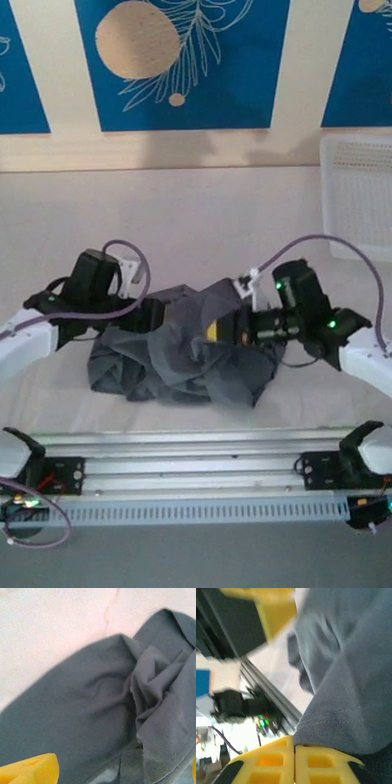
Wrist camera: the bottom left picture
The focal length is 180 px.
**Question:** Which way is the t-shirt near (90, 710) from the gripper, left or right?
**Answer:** To reach the t-shirt near (90, 710), the hand has to go left.

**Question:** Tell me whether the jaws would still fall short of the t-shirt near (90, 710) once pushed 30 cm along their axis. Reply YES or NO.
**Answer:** NO

